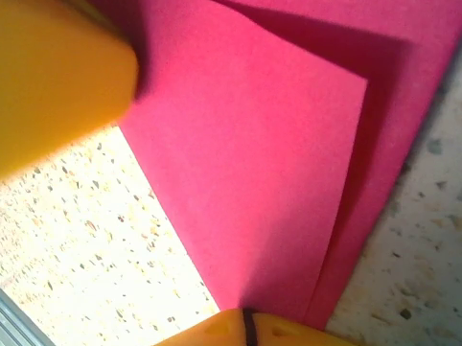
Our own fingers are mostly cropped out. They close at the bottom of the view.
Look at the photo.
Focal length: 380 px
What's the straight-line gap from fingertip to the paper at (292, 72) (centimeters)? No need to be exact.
6 centimeters from the fingertips.
